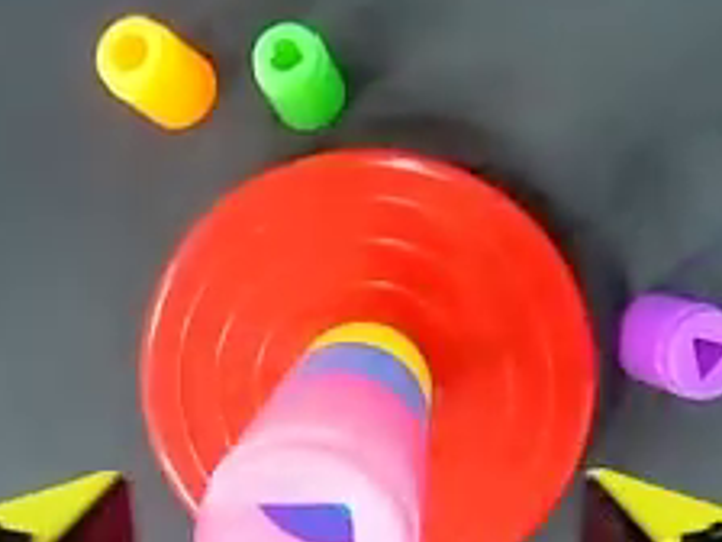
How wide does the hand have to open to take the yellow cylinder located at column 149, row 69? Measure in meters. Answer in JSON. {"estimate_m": 0.028}
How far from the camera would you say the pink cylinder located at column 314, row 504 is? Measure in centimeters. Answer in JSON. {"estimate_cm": 9.5}
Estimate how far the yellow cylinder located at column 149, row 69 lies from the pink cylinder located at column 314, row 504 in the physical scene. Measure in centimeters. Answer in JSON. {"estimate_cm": 16.7}
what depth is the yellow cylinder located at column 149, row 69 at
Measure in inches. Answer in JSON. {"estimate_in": 8.4}
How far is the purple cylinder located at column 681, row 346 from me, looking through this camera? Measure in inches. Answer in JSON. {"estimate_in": 8.1}
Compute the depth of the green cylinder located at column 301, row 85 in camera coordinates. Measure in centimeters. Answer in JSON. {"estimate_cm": 21.6}
